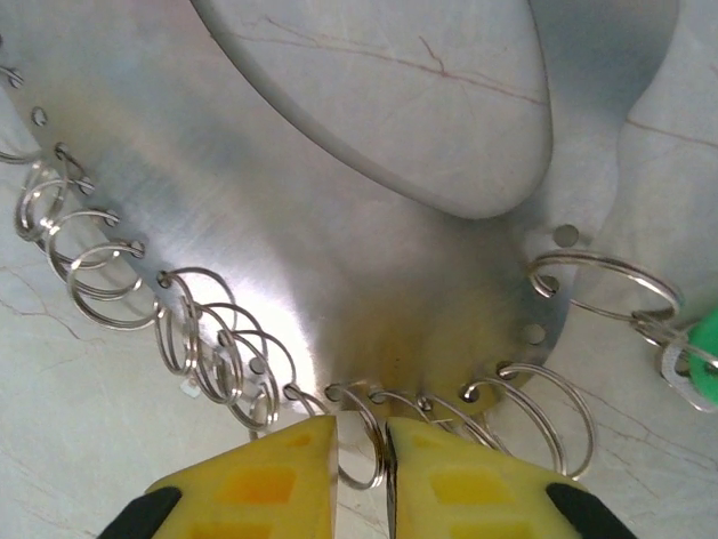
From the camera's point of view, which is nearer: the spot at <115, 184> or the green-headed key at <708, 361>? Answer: green-headed key at <708, 361>
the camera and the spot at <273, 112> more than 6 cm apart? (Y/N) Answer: Y.
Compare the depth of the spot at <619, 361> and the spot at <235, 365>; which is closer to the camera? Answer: spot at <619, 361>
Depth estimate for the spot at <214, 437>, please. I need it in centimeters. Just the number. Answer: 11.5
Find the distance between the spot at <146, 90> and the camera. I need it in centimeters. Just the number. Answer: 9.9
